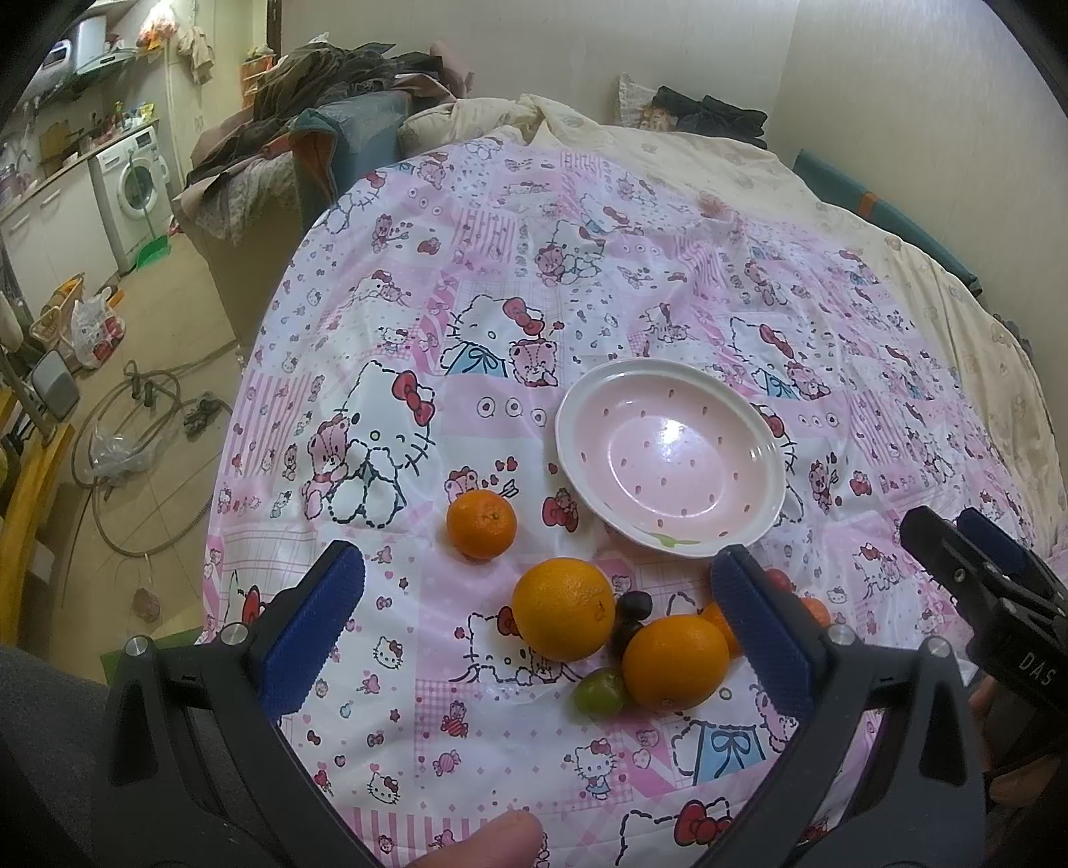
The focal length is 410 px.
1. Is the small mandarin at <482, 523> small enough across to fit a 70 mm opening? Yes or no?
yes
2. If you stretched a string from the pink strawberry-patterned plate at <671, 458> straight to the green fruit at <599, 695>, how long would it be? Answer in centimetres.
roughly 20.6 cm
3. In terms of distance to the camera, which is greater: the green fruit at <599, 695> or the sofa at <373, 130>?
the sofa
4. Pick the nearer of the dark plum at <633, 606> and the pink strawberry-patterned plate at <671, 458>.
the dark plum
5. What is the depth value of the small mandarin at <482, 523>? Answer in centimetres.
roughly 24.3 cm
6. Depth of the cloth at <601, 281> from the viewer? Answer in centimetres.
roughly 46.1 cm
